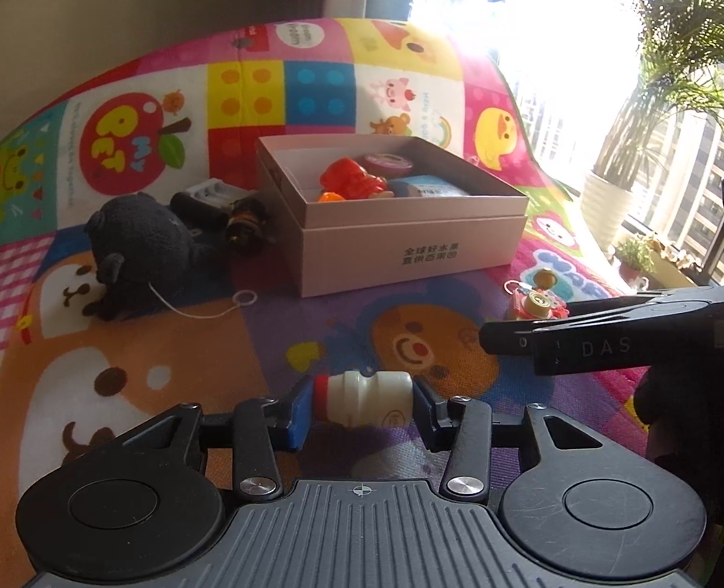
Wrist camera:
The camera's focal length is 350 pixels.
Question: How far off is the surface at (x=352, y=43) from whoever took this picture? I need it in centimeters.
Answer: 42.6

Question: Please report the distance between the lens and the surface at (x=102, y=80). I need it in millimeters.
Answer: 306

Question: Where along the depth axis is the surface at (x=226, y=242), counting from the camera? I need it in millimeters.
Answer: 266

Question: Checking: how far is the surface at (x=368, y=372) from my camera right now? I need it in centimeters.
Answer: 19.6

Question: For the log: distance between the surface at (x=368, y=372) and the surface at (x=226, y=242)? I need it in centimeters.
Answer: 15.8

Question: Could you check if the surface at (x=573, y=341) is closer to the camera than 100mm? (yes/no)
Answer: no

